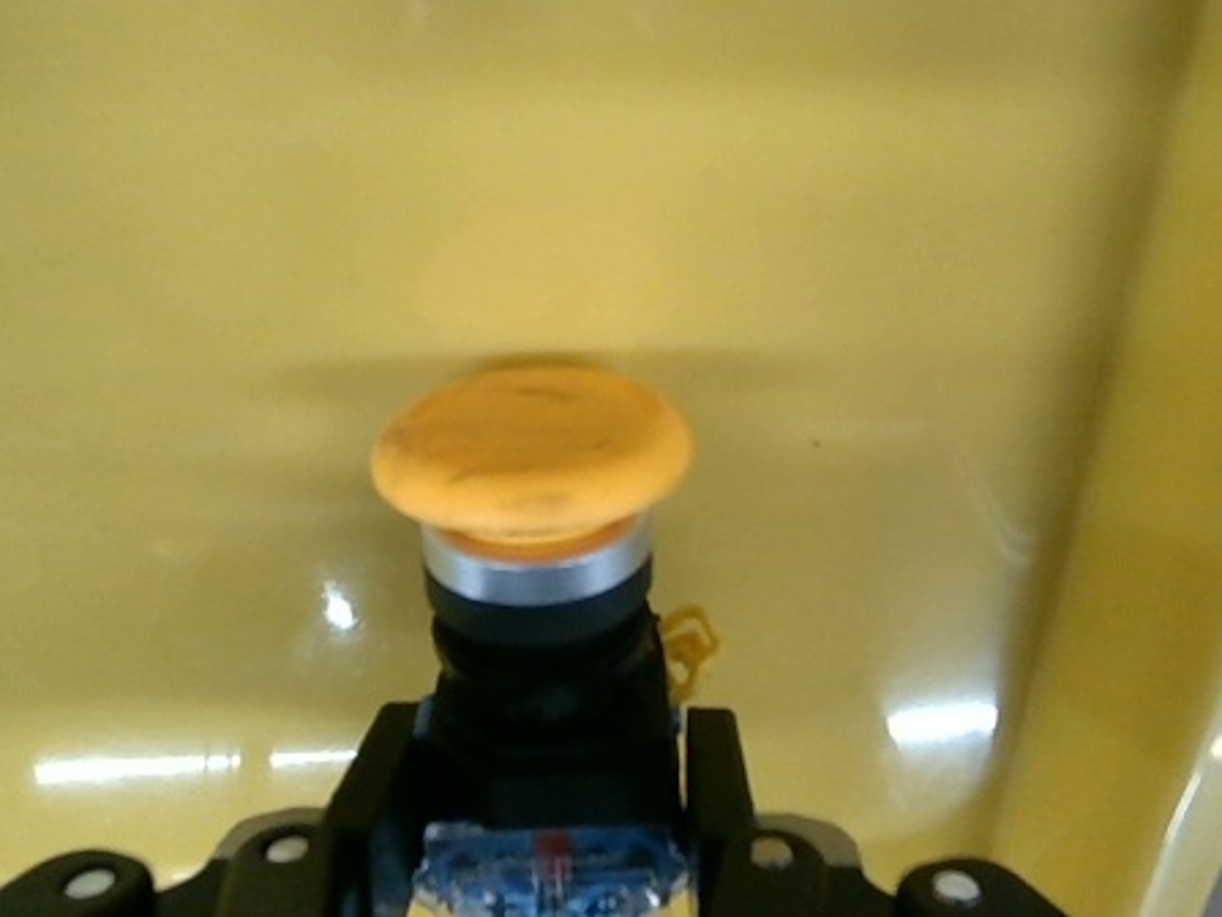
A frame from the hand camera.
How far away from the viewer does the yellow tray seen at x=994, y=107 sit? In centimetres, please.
~13.4cm
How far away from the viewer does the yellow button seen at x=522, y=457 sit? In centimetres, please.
~12.5cm
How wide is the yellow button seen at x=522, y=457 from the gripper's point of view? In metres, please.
~0.039m
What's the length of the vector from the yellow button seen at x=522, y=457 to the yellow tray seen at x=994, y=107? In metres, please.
~0.074m
